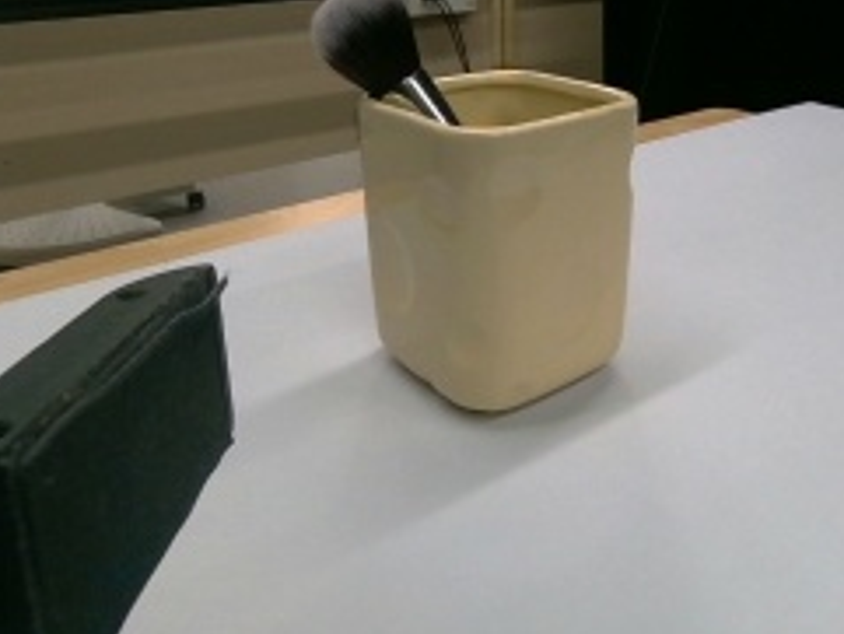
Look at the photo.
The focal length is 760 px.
Q1. I'd like to know the width of the cup at 495,190. Give it in centimeters.
A1. 9.7 cm

Q2. Depth of the brush at 362,19 from the viewer? Give it in centimeters.
A2. 25.8 cm

Q3. What's the end-to-end length of the cup at 495,190? Give it in centimeters.
A3. 13.8 cm

